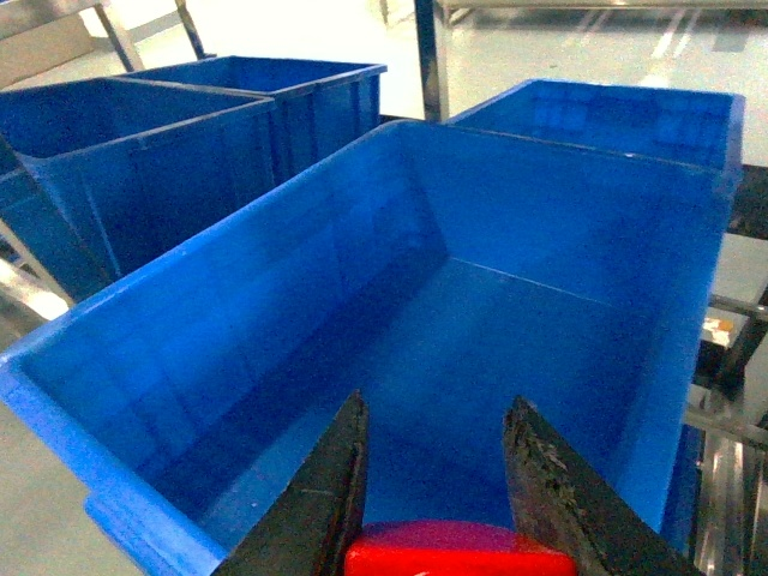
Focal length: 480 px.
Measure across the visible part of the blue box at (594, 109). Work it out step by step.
True size: about 32.8 cm
Edges: (500, 94), (740, 134)
Size in pixels = sqrt((740 - 500)^2 + (134 - 94)^2) = 243 px
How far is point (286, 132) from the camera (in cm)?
81.0
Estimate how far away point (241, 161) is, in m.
0.721
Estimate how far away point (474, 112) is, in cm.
66.7
